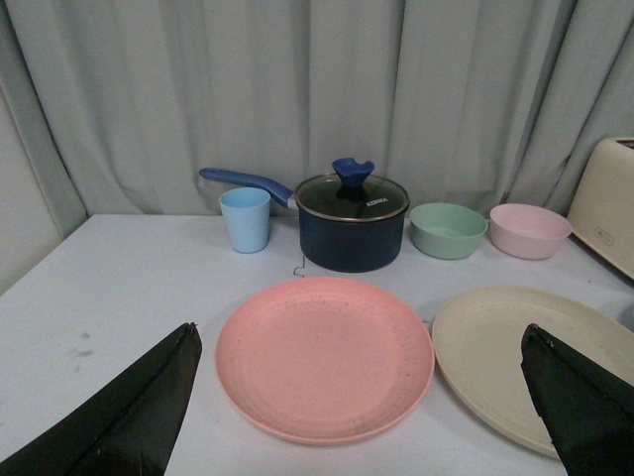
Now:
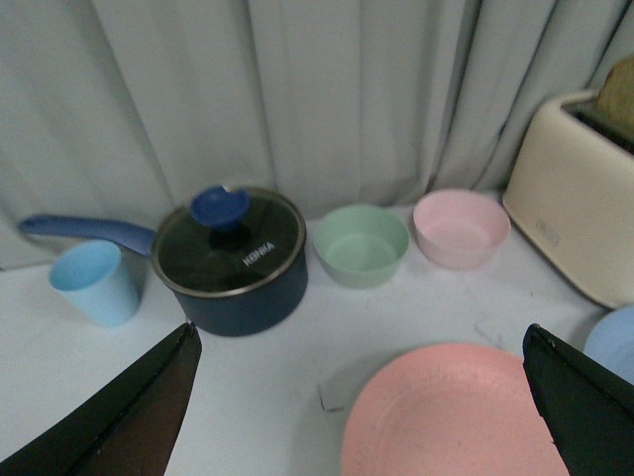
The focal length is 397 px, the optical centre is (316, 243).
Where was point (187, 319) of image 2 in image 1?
[304, 258]
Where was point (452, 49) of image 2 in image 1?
[533, 86]
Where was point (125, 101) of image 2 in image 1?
[302, 92]
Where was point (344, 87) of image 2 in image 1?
[451, 104]
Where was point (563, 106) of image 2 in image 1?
[618, 141]
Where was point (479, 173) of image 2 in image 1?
[546, 197]
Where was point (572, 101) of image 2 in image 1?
[625, 140]
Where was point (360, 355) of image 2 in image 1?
[442, 295]
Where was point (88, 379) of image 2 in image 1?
[229, 279]
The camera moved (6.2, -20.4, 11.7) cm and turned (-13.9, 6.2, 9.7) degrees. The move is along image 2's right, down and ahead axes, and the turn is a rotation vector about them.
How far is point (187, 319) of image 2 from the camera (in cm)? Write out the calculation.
Match in image 1: (304, 258)
Lens distortion: small
Corrected for the turn = (304, 258) rotated by (13.9, -6.2, -9.7) degrees = (254, 166)
Disparity in y = 166 − 319 = -153 px
Pixels from centre = 166 − 243 = -77 px
Depth = (focal length × move down − pixels from centre × move ahead) / disparity = (397 × (-20.4) − (-77) × 11.7) / (-153) = (-8098.8 − (-900.9)) / (-153) = -7197.9 / (-153) = 47.0 cm
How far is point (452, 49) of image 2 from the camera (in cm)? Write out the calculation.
Match in image 1: (533, 86)
Lens distortion: small
Corrected for the turn = (533, 86) rotated by (13.9, -6.2, -9.7) degrees = (467, -64)
Disparity in y = -64 − 49 = -113 px
Pixels from centre = -64 − 243 = -307 px
Depth = (focal length × move down − pixels from centre × move ahead) / disparity = (397 × (-20.4) − (-307) × 11.7) / (-113) = (-8098.8 − (-3591.9)) / (-113) = -4506.9 / (-113) = 39.9 cm
